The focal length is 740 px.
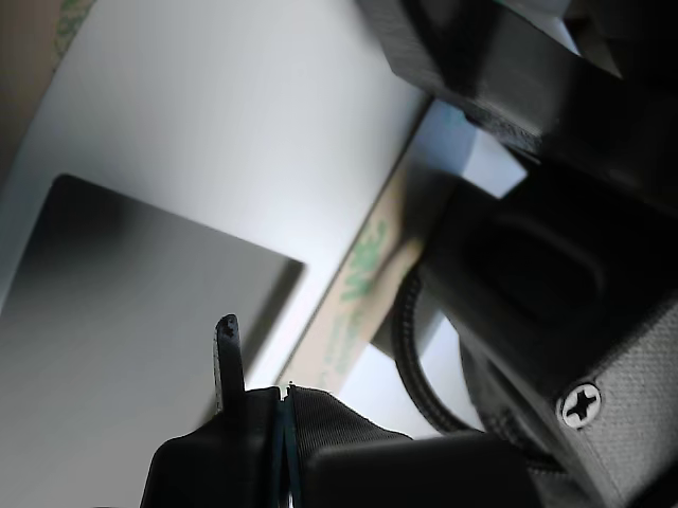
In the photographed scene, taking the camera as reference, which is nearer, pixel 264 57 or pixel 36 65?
pixel 36 65

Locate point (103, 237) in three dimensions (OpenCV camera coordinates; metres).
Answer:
(-0.046, -0.006, 0.129)

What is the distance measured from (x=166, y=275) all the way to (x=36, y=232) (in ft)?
0.12

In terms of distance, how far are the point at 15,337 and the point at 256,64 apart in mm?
71

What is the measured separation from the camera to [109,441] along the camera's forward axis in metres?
0.16

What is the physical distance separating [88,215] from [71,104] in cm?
2.3

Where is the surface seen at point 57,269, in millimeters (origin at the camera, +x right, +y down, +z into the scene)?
(-54, 0, 124)

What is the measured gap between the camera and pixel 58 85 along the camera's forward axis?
0.347 ft

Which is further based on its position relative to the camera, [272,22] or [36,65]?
[272,22]

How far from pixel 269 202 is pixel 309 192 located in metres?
0.01

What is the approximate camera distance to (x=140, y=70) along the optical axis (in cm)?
11.7

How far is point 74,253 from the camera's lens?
0.13m

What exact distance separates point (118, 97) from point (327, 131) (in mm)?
58

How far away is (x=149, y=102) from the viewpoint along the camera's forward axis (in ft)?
0.40

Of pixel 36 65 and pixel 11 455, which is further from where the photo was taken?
pixel 11 455

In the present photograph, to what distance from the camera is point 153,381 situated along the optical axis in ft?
0.52

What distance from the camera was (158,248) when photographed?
142 mm

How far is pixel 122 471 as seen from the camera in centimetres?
16.6

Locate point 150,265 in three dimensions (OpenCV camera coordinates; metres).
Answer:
(-0.040, -0.001, 0.142)

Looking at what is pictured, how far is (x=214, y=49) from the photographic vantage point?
0.416ft

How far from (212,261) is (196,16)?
2.22 inches
